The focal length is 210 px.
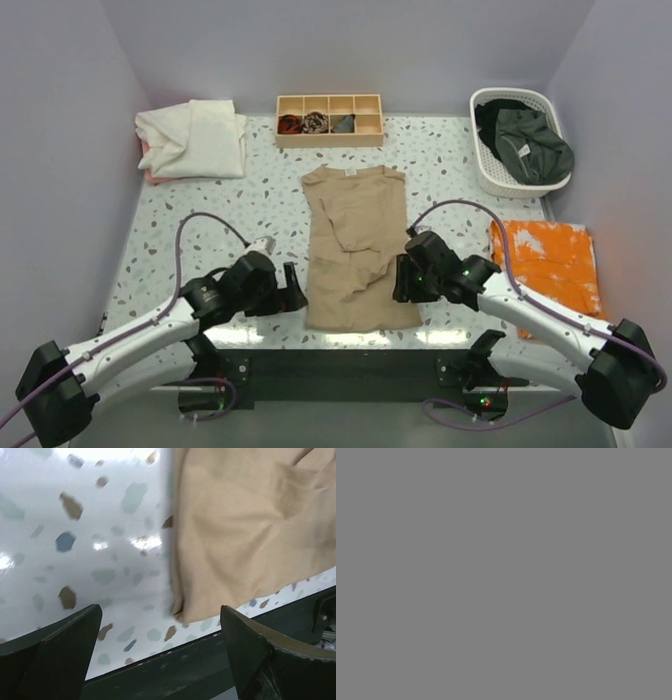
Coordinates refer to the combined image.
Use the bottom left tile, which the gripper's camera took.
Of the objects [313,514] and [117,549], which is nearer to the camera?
[117,549]

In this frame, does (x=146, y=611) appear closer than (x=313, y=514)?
Yes

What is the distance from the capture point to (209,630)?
0.843ft

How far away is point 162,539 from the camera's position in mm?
186

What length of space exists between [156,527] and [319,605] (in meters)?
0.343

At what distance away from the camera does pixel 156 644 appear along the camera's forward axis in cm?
22.4

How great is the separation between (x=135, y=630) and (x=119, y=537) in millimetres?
94

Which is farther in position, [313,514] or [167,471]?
[313,514]

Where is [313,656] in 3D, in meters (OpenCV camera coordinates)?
(0.042, 0.024, 0.060)

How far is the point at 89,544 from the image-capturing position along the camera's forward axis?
15.9 centimetres

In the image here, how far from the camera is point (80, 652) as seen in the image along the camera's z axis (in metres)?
0.113

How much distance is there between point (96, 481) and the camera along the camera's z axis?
147 millimetres

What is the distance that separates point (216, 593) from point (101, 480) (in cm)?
14.8

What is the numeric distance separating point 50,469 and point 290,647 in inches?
6.54

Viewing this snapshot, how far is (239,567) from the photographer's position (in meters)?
0.223

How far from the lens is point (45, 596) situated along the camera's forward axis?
15.6 cm

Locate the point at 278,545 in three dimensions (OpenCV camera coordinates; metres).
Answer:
(0.136, -0.038, 0.258)

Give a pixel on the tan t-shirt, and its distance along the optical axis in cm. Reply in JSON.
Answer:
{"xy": [252, 521], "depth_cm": 20.9}
